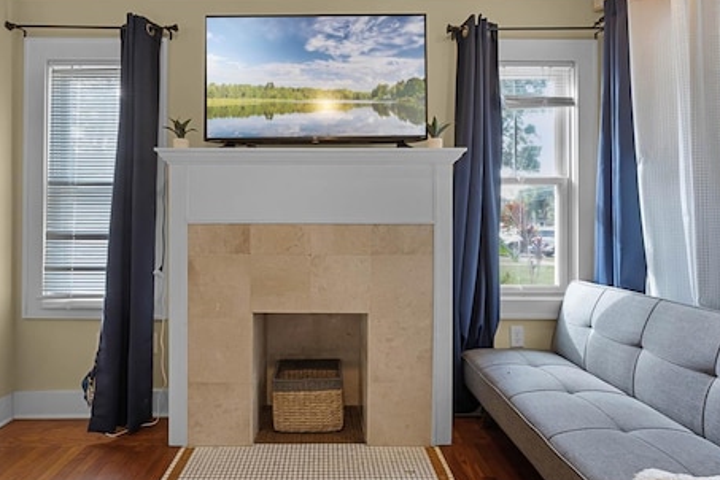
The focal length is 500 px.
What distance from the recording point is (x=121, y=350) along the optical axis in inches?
102

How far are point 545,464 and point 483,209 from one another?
4.55ft

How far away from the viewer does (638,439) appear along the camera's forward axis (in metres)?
1.68

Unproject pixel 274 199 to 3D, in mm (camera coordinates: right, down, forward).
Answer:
(-426, -201, 2416)

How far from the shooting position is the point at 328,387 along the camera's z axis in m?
2.58

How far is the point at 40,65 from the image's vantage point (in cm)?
270

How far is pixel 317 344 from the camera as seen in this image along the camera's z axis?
2854 millimetres

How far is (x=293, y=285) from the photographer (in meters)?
2.43

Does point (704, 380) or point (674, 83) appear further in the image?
point (674, 83)

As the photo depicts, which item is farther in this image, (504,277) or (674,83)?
(504,277)

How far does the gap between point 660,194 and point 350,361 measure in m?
1.75

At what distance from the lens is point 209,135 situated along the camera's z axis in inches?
105

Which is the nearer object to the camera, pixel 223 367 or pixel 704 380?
pixel 704 380

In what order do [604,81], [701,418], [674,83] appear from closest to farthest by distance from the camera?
1. [701,418]
2. [674,83]
3. [604,81]

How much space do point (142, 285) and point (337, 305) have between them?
106 centimetres

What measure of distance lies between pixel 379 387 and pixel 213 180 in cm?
130

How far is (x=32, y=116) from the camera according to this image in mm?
2708

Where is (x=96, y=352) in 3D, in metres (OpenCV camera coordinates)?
(-1.51, 0.64, 2.75)

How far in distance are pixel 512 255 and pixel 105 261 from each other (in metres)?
2.36

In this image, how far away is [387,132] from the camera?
271 cm

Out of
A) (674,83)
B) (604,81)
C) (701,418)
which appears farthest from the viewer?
(604,81)

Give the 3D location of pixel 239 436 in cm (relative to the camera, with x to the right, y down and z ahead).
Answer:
(-60, 96, 243)

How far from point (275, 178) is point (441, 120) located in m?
1.07
